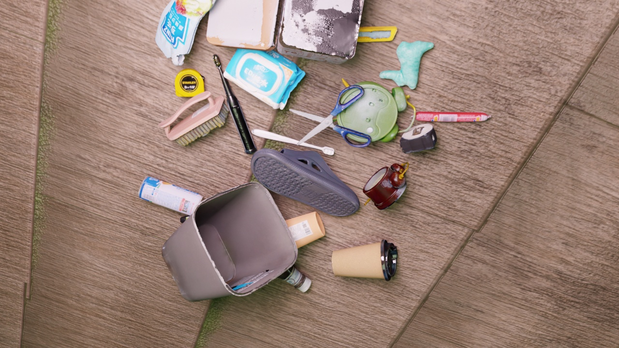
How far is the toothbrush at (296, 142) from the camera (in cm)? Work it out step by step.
Edge pixels: (250, 131), (334, 152)
True span across the view ≈ 18.2 cm
Span in pixels = √((334 - 250)² + (152 - 131)²) = 87 px
Focal length ≈ 440 px
Depth = focal length × true span / span in pixels = 440 × 18.2 / 87 = 92.0 cm
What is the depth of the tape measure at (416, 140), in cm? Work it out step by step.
Edge pixels: (399, 142), (436, 135)
True span across the view ≈ 7.4 cm
Span in pixels = √((436 - 399)² + (142 - 135)²) = 38 px
Depth = focal length × true span / span in pixels = 440 × 7.4 / 38 = 85.7 cm
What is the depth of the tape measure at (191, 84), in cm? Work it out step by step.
Edge pixels: (174, 83), (204, 83)
True span across the view ≈ 6.0 cm
Span in pixels = 204 - 174 = 30 px
Depth = focal length × true span / span in pixels = 440 × 6.0 / 30 = 88.0 cm
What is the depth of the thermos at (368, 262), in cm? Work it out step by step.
Edge pixels: (331, 255), (397, 260)
True span across the view ≈ 15.0 cm
Span in pixels = √((397 - 331)² + (260 - 255)²) = 66 px
Depth = focal length × true span / span in pixels = 440 × 15.0 / 66 = 100.0 cm
